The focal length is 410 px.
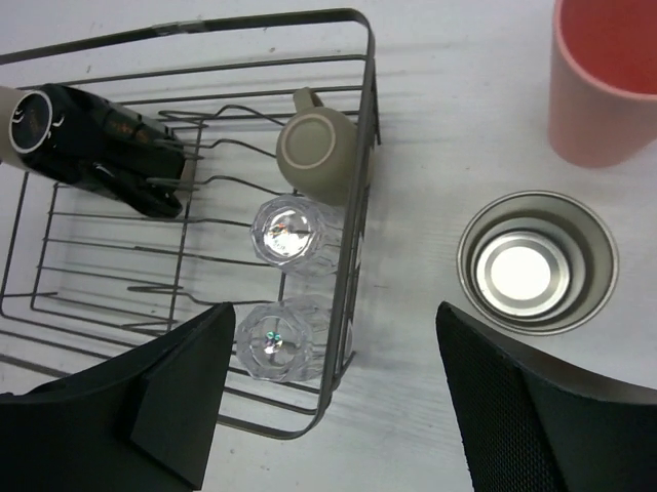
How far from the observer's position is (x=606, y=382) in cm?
7.1

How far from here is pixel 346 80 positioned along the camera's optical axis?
346 millimetres

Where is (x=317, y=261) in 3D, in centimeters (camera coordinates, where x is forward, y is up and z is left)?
(25.5, -0.6, 1.2)

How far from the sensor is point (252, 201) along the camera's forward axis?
365 mm

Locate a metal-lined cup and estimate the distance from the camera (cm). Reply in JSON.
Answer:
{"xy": [537, 264], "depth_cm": 27.8}

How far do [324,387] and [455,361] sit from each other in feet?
0.32

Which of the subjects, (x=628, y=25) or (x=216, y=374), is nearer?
(x=216, y=374)

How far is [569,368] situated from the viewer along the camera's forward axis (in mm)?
82

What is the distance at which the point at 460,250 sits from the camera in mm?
223

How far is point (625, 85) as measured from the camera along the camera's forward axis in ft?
0.87

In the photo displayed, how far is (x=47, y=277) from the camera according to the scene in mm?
453

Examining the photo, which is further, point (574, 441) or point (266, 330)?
point (266, 330)

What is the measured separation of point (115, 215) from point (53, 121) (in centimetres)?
16.1

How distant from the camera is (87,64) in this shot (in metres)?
0.47

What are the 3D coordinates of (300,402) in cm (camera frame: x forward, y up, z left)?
(32.9, -12.3, 3.0)

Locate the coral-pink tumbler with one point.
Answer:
(605, 82)

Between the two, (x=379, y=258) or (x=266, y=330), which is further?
(x=379, y=258)

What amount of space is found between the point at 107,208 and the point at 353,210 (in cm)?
33.7

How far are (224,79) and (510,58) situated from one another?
26.0cm
